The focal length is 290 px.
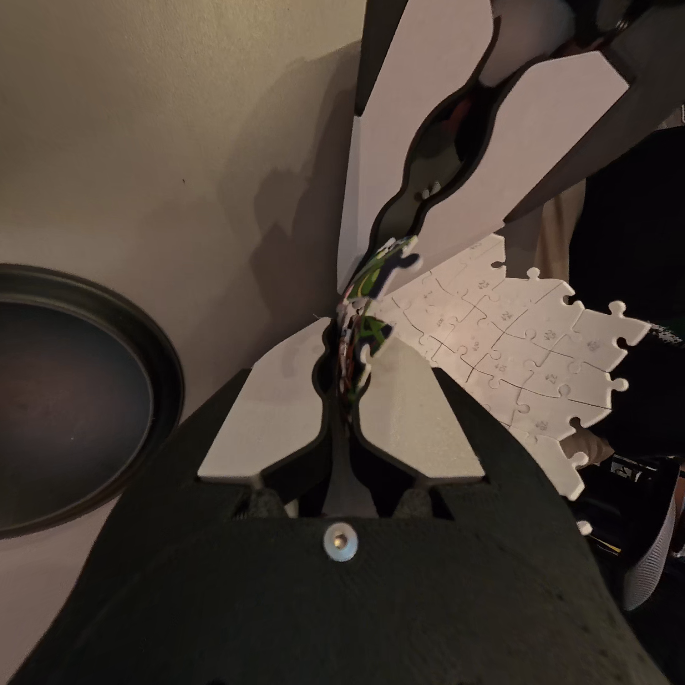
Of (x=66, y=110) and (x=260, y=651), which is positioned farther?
(x=66, y=110)

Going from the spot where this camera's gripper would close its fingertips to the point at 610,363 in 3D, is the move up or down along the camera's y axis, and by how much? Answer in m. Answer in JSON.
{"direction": "down", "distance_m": 0.020}

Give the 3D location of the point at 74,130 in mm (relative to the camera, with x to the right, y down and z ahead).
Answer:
(-88, -70, 95)

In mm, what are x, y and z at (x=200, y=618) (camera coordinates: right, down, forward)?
(-20, 39, 41)

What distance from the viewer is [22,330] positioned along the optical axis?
86mm

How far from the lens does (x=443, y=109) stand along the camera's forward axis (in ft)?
0.291

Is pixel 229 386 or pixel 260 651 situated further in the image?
pixel 229 386

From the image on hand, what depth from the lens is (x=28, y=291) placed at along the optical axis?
0.087 m

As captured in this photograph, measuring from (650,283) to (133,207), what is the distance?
370 mm

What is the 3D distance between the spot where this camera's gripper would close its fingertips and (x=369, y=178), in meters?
0.064

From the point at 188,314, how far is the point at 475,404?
11.3 cm

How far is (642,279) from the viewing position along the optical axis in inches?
9.91

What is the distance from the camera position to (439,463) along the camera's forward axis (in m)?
0.065

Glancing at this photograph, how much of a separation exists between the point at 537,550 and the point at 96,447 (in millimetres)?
129

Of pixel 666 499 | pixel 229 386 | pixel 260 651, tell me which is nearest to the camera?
pixel 260 651

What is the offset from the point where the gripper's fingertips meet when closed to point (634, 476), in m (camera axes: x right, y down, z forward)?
(0.411, 0.199, 0.263)

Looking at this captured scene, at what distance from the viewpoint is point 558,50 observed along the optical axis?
0.088 m

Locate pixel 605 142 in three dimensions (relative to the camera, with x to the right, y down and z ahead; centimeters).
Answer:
(7.6, -5.8, 8.3)

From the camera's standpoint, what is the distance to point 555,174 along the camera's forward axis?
0.290 ft

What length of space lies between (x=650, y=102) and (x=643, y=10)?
21mm

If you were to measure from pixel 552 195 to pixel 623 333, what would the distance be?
81 millimetres

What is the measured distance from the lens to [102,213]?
0.332 feet

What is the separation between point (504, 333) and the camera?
156 millimetres

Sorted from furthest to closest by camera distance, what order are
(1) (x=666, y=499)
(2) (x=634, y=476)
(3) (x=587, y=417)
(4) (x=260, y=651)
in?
1. (2) (x=634, y=476)
2. (1) (x=666, y=499)
3. (3) (x=587, y=417)
4. (4) (x=260, y=651)

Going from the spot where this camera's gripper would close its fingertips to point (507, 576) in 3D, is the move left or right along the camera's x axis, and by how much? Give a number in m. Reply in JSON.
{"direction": "right", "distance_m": 0.026}

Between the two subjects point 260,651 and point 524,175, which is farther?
point 524,175

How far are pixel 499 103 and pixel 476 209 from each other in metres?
0.028
